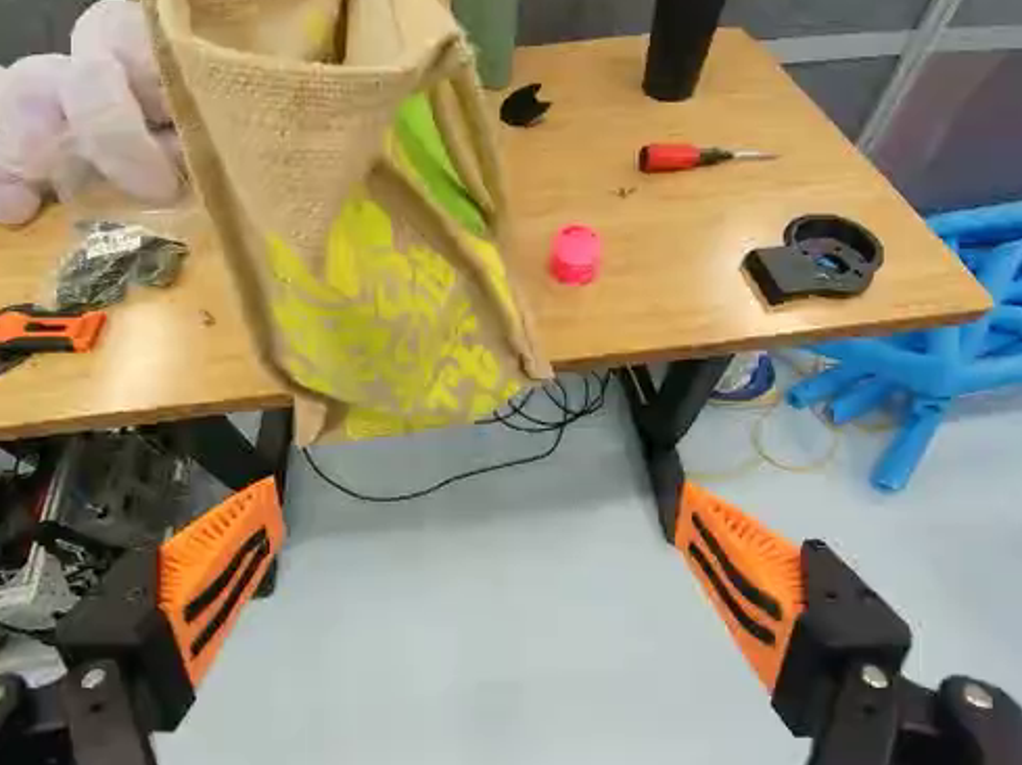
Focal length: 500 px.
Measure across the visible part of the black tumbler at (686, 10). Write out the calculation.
Actual size ~ 7.8 cm
Edge pixels: (656, 5), (719, 17)
Size in pixels = sqrt((719 - 656)**2 + (17 - 5)**2) = 64 px
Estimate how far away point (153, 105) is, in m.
0.55
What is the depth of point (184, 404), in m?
0.43
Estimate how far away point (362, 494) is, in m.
1.13
